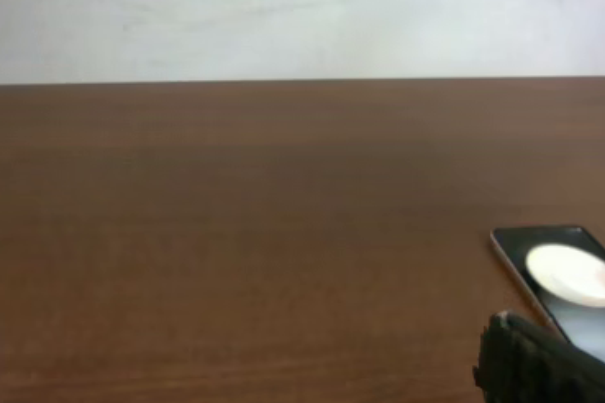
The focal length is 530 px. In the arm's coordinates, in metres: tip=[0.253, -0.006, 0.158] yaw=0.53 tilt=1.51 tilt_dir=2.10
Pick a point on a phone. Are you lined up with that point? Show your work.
Phone: at (592, 302)
Spot straight below the gripper: below the picture
Offset right in the picture ~ 0.216 m
Offset up in the picture ~ 0.170 m
Picture right, in the arm's axes = (cos(yaw), sin(yaw)) = (cos(0.53), sin(0.53)) = (0.863, 0.506)
Picture up, in the arm's axes = (-sin(yaw), cos(yaw)) = (-0.506, 0.863)
Move = offset right * picture right + offset up * picture up = 0.216 * (0.863, 0.506) + 0.170 * (-0.506, 0.863) = (0.100, 0.256) m
Goal = tip + move = (0.253, -0.006) + (0.100, 0.256) = (0.353, 0.250) m
Distance to move = sqrt(0.100**2 + 0.256**2) = 0.275 m
Lined up (within 0.02 m)? 0.275 >= 0.02, so no
